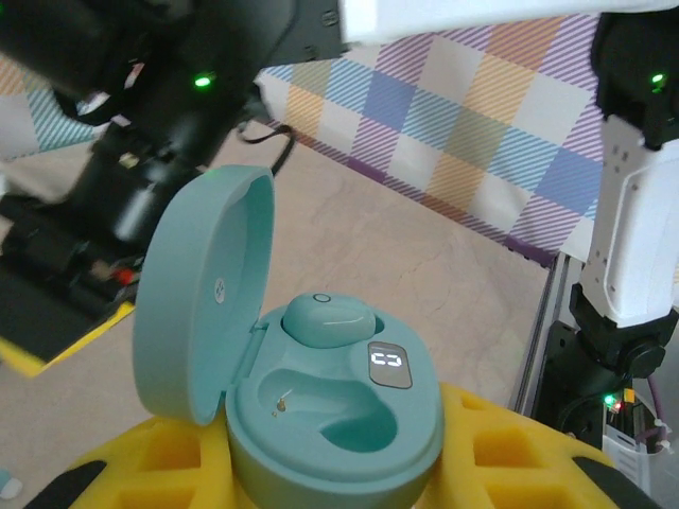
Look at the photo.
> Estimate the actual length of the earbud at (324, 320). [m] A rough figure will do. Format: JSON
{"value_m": 0.02}
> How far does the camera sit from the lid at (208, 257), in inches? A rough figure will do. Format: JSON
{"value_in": 2}
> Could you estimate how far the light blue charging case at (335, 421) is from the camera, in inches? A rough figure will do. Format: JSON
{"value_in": 3}
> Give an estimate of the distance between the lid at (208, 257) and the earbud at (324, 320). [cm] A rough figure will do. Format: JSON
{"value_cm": 4}
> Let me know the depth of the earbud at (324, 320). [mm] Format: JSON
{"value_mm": 89}
